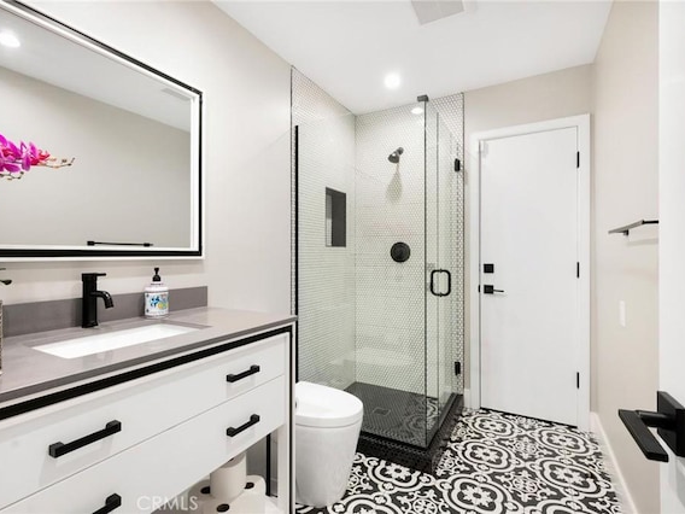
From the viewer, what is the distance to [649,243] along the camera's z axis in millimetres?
1410

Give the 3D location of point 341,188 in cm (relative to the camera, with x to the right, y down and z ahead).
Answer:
(-1, -49, 264)

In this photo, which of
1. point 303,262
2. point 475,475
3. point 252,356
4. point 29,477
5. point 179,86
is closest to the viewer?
point 29,477

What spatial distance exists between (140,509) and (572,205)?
9.48 ft

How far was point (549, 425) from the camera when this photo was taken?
2643 millimetres

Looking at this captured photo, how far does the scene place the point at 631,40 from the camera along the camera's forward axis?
163cm

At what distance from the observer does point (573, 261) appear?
2.62 m

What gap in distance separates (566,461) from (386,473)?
1.08 meters

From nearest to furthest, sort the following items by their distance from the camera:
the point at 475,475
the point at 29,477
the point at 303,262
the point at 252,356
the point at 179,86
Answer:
the point at 29,477
the point at 252,356
the point at 179,86
the point at 475,475
the point at 303,262

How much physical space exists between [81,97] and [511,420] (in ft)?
10.3

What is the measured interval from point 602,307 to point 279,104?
93.7 inches

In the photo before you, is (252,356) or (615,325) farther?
(615,325)

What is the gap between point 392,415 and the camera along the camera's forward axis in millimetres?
2344

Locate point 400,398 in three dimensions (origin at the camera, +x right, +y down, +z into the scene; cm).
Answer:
(37, 91, 238)

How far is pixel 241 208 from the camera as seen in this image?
6.64 feet

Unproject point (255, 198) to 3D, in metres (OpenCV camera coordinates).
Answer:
(-0.51, -0.34, 2.12)

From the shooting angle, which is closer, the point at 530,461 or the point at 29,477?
the point at 29,477

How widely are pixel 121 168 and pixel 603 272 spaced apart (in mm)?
2626

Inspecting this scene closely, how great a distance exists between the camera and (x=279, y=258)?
2.32 metres

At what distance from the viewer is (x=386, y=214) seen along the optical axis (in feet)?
8.11

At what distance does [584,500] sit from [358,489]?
3.64 ft

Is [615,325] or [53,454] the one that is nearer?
[53,454]

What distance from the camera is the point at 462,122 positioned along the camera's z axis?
2961 mm
